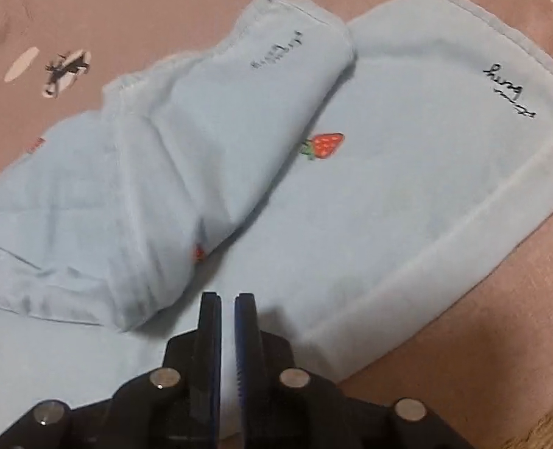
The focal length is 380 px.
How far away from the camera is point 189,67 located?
7.54 inches

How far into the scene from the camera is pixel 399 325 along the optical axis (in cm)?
13.2

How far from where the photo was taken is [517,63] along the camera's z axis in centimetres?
16.0

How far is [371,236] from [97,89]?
265 mm

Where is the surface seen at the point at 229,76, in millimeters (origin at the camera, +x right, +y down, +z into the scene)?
(-23, -77, 182)

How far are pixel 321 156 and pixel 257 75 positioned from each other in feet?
0.18

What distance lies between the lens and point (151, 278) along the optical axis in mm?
142

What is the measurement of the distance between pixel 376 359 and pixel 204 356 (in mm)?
71

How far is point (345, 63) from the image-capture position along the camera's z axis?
182 mm

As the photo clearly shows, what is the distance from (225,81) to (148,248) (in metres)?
0.10

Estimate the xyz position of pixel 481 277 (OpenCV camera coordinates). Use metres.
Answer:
(0.081, 0.021, 0.131)

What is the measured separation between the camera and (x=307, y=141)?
0.588 feet

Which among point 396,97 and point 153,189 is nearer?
point 153,189

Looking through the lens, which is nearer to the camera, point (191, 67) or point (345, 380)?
point (345, 380)

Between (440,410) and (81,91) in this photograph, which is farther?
(81,91)

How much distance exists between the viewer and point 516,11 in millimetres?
183

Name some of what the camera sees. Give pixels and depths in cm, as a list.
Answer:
- light blue pants [408,190]: 15.5 cm

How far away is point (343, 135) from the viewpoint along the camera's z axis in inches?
6.91
